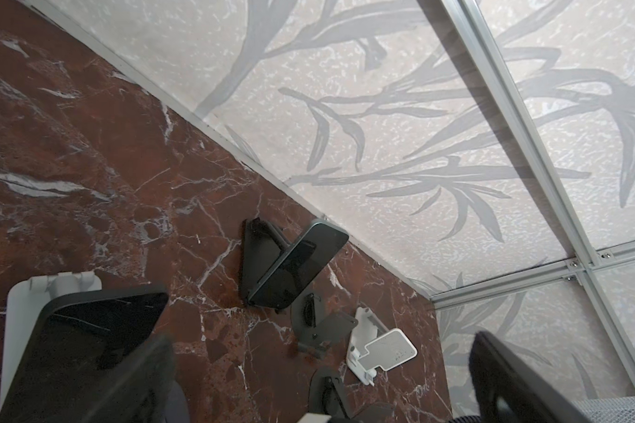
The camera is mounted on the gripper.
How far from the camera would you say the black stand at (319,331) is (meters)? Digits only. 0.461
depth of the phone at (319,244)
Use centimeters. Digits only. 40.2
